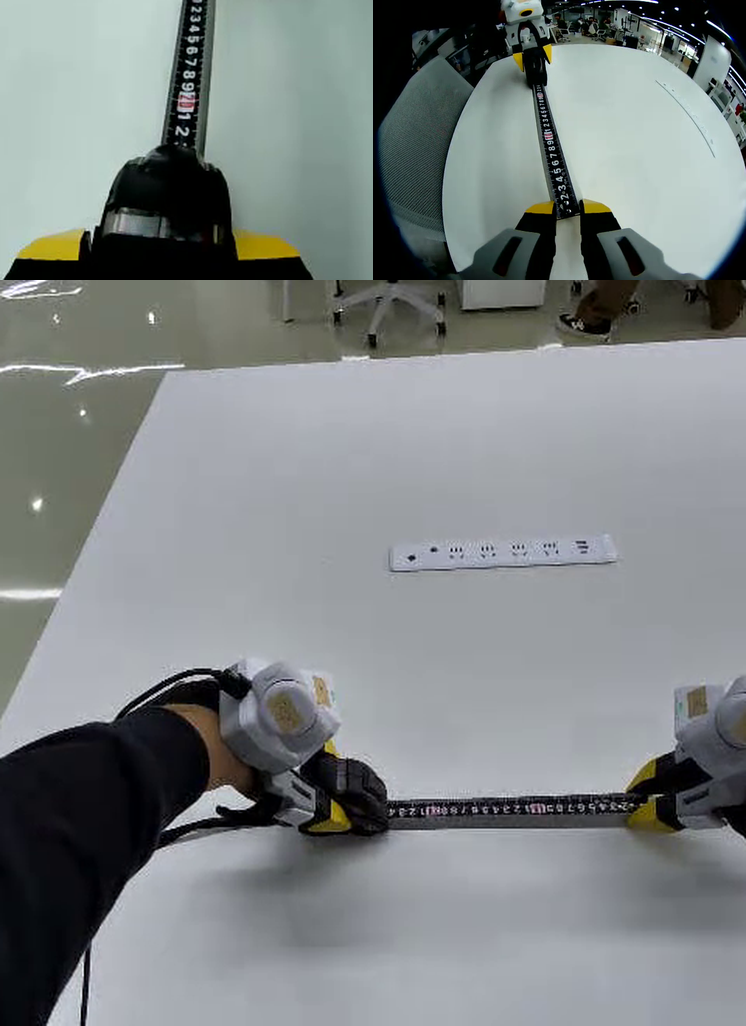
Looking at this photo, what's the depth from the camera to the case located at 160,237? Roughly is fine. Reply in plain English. About 0.08 meters.
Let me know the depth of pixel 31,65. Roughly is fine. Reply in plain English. It's about 0.20 meters away.
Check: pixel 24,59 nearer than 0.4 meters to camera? Yes.
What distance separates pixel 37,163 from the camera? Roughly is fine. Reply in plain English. It's roughly 0.18 meters from the lens.
